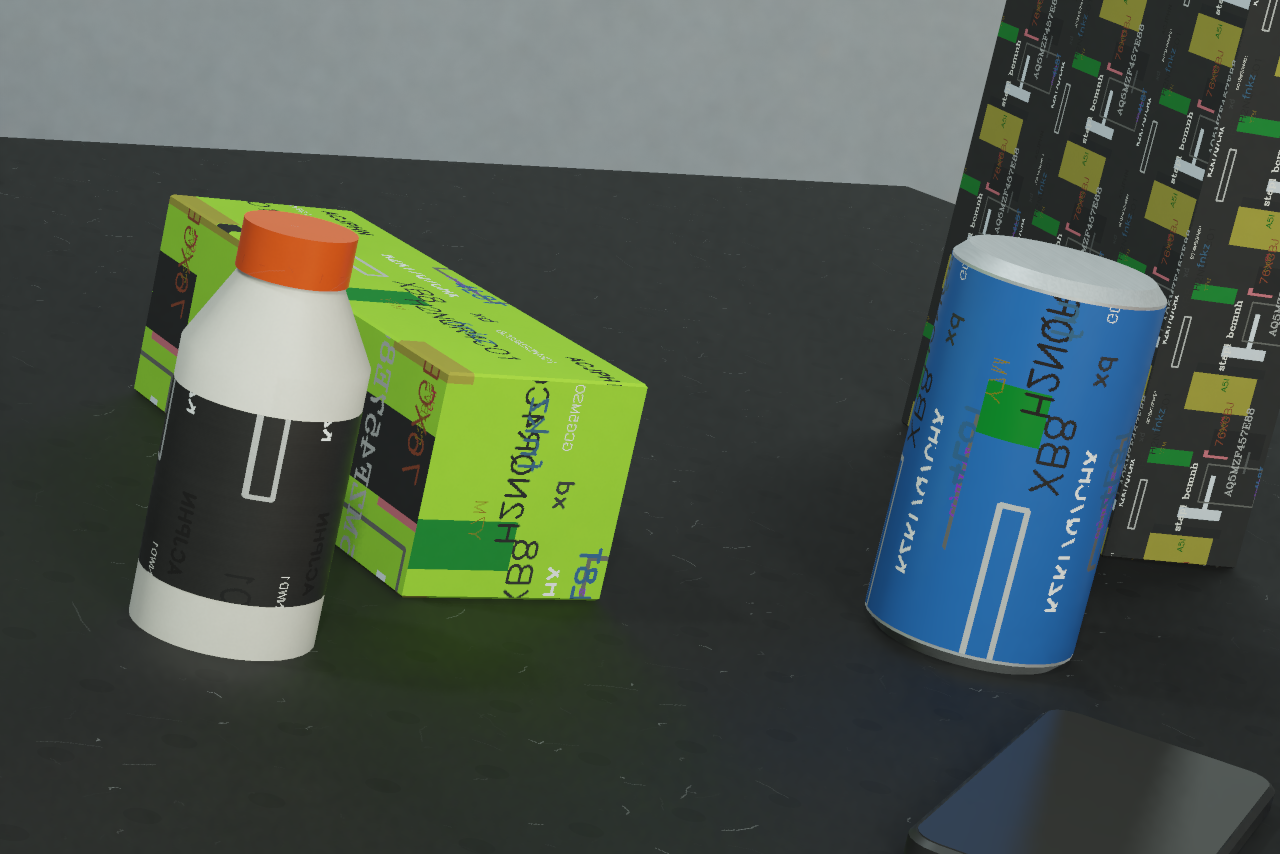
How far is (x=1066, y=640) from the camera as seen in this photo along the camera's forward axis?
97.5cm

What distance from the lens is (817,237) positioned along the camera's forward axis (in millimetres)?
1619

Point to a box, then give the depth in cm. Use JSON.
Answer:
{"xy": [445, 417], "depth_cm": 89.9}

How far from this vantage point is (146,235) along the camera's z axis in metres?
1.287

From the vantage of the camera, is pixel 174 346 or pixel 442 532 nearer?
pixel 442 532

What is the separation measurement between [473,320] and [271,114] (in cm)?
307.6

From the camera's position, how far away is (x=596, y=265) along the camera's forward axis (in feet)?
4.684

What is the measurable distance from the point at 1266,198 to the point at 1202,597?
139mm

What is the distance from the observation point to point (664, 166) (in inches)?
154.62

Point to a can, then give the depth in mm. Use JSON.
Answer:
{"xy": [1014, 453], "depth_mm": 947}

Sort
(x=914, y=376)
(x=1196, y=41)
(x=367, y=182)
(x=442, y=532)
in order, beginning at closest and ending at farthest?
(x=442, y=532), (x=1196, y=41), (x=914, y=376), (x=367, y=182)

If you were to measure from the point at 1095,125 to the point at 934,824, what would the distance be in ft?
1.379

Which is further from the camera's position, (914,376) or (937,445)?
(914,376)

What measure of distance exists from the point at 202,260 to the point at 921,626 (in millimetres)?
257

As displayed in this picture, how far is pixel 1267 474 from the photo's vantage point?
1318 millimetres

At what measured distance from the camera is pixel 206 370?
2.683ft

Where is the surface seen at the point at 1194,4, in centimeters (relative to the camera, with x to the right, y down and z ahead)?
(19.2, -14.6, 111.0)

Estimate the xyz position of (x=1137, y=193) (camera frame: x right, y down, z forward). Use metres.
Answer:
(0.175, -0.082, 1.130)

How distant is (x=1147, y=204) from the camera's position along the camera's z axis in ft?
3.688
